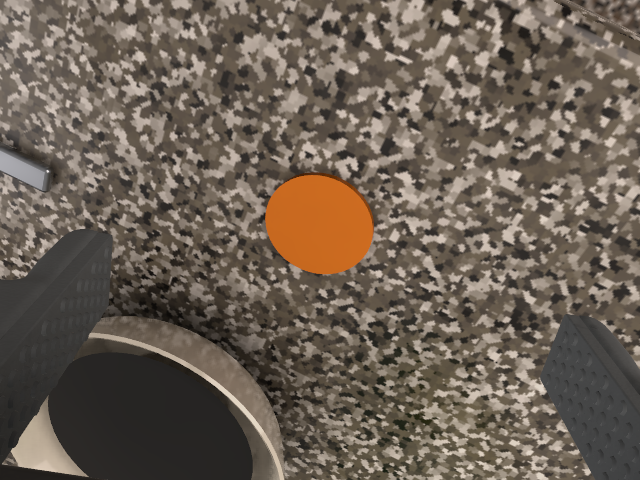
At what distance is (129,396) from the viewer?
0.370 metres

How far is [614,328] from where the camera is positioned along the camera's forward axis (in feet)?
1.056

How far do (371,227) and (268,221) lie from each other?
0.057 m

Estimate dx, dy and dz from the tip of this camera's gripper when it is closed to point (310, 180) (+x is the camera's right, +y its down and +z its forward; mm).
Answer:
(-9, -48, 167)

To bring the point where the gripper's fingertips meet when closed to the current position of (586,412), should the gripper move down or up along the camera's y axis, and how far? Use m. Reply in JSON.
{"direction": "down", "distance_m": 0.020}

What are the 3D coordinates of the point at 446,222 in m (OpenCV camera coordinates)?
(0.066, -0.009, 0.316)

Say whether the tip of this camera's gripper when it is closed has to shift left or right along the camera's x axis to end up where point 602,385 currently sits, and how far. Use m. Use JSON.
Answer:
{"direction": "right", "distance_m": 0.055}

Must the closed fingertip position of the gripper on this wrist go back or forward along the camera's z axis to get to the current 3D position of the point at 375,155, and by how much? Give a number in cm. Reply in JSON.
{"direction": "forward", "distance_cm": 15.6}

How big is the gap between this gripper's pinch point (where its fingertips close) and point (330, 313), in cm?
21.1

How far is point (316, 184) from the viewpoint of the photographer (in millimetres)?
319

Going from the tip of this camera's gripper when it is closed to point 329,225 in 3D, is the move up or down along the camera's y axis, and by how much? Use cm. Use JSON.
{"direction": "up", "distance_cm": 2.5}

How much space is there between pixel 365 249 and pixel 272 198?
0.188ft

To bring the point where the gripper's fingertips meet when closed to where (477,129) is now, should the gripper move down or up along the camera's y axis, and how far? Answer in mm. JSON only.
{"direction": "up", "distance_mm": 70}

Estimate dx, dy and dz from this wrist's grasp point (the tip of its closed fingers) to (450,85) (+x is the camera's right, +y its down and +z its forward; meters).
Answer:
(0.056, -0.089, 0.132)

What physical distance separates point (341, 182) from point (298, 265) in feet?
0.192

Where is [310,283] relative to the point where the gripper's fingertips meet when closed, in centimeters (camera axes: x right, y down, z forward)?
(-1.0, 0.8, 20.3)

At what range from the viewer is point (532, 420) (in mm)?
363

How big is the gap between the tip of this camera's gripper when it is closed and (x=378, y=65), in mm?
169

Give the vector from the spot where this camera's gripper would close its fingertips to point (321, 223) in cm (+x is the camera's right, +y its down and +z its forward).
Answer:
(-0.3, -2.6, 17.8)

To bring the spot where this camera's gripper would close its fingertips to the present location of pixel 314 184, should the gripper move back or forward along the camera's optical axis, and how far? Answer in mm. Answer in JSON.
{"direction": "forward", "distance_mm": 168}
